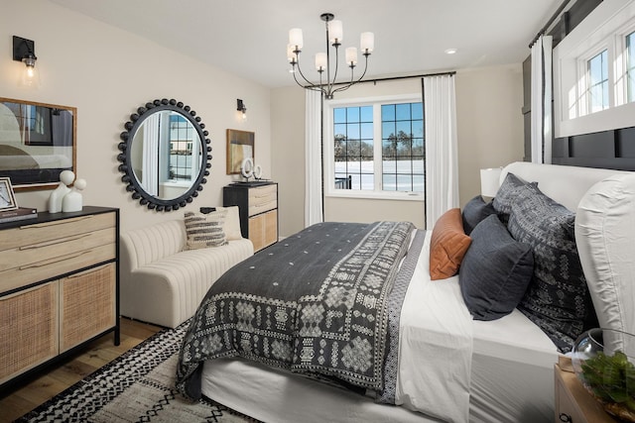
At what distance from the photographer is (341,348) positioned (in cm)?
151

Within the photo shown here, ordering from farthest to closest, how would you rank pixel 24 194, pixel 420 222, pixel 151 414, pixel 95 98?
pixel 420 222 → pixel 95 98 → pixel 24 194 → pixel 151 414

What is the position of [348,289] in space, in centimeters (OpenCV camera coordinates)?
(15, 37, 166)

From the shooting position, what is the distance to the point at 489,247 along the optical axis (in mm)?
1598

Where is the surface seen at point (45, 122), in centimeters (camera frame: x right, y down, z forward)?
(-201, -66, 259)

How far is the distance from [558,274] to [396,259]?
94 centimetres

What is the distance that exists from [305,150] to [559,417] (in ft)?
15.9

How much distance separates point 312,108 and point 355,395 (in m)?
4.51

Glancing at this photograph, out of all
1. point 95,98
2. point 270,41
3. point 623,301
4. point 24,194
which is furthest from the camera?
point 270,41

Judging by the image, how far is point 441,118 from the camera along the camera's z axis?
185 inches

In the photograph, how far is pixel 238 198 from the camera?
4551 mm

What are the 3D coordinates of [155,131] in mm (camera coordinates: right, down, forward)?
(-1652, -818, 3572)

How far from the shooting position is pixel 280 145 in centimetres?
574

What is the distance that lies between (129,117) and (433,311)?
125 inches

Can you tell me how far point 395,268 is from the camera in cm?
200

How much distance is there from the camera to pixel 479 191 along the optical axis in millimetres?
4797

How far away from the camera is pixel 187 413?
6.02ft

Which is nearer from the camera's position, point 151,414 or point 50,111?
point 151,414

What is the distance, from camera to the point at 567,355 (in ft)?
3.89

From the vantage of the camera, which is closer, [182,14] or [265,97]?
[182,14]

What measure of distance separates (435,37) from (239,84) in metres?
2.66

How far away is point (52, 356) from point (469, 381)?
2355mm

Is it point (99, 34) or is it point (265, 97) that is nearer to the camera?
point (99, 34)
